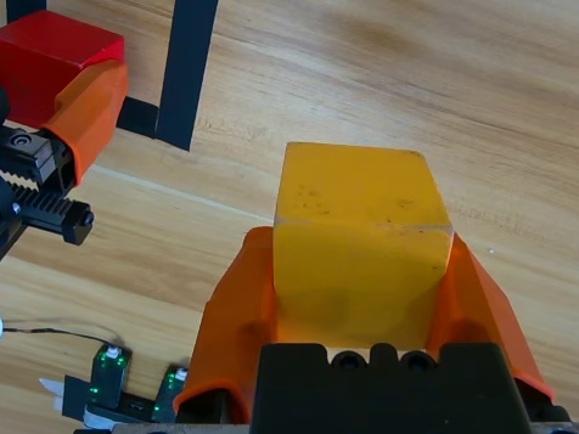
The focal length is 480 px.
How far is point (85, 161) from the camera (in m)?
0.19
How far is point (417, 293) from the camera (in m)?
0.12
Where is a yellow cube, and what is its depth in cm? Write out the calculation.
Pixel: (363, 232)
Edges: (274, 241), (448, 253)
Size in the image = √((448 - 274)² + (253 - 241)²) = 174 px
True size ≈ 4.3 cm
Distance from the camera = focal length · true size / size in the image = 480 · 4.3 / 174 = 11.9 cm
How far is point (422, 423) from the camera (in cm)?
6.9
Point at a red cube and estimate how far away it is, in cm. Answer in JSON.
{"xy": [39, 51], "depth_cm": 19.5}
